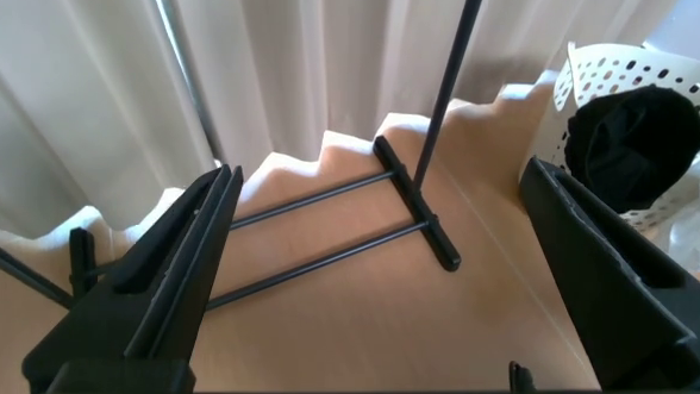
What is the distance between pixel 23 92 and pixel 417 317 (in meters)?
0.80

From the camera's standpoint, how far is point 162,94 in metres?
0.68

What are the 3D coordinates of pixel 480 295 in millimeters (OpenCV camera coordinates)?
(288, 218, 862)

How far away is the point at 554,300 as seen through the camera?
0.86 metres

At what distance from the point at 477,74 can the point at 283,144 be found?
0.58 meters

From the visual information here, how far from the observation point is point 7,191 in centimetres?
74.2

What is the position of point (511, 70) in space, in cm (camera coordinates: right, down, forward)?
(47.4, -37.2, 113.5)

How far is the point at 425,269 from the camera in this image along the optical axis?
0.89 metres

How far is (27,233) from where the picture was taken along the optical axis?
846 millimetres

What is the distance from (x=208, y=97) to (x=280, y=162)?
34.2 centimetres

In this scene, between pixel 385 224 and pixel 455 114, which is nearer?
pixel 385 224

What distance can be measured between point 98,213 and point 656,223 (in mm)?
1224

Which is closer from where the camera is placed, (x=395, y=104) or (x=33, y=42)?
(x=33, y=42)

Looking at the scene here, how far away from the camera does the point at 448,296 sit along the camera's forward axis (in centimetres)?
85.8

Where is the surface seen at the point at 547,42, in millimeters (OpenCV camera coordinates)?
(568, -447, 1108)

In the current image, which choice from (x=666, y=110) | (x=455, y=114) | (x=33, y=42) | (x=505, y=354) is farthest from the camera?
(x=455, y=114)

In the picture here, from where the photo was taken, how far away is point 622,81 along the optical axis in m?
0.93

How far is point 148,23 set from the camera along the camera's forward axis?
0.57 meters

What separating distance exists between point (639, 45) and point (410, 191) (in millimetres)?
987

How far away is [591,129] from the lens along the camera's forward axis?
639 millimetres

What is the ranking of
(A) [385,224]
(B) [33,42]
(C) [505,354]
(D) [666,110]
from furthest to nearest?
(A) [385,224] → (C) [505,354] → (D) [666,110] → (B) [33,42]

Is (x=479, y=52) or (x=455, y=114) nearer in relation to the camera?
(x=479, y=52)

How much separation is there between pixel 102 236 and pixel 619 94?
110.3cm
